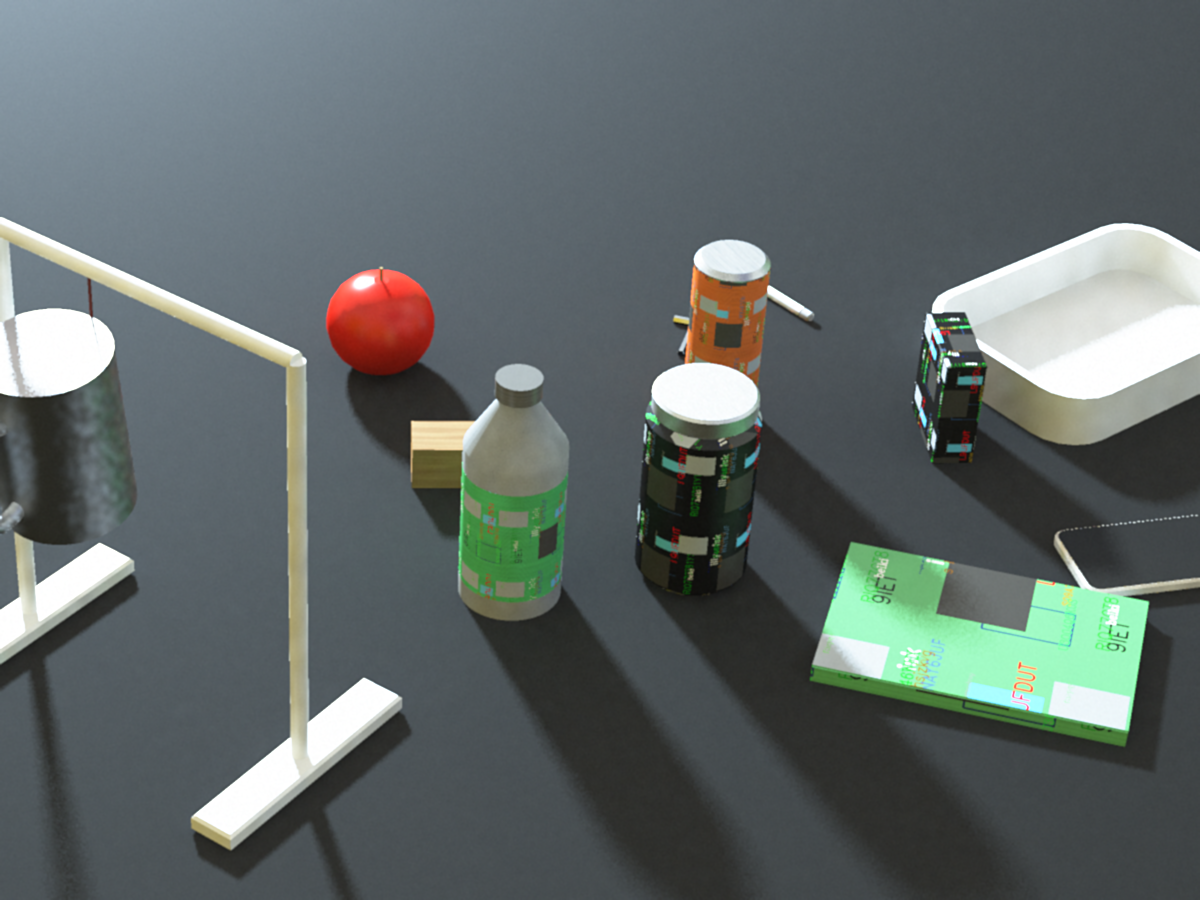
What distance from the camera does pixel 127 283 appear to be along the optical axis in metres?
1.509

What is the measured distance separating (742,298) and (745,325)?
0.076 feet

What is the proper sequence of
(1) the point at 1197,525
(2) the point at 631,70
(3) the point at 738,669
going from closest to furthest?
(3) the point at 738,669, (1) the point at 1197,525, (2) the point at 631,70

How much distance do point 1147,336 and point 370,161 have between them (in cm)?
64.6

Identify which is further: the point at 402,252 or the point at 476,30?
the point at 476,30

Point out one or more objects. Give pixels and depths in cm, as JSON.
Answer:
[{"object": "block", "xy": [437, 453], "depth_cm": 185.5}, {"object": "jar", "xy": [698, 479], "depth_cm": 172.8}]

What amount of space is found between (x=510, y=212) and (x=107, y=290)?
1.098 ft

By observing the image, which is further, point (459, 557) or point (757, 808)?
point (459, 557)

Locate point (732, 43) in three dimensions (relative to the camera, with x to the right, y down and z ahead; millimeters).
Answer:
(120, -367, 2454)

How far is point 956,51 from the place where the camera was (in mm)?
2467

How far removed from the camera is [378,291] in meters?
1.943

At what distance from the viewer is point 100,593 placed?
68.98 inches

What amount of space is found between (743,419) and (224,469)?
386mm

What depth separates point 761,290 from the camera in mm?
1882

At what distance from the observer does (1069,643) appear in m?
1.751

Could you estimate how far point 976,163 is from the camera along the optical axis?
2.296 m

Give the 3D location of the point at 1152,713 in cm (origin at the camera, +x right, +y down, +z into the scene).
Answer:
(34.9, 16.6, 171.7)

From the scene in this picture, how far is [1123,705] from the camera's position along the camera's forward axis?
5.588 feet
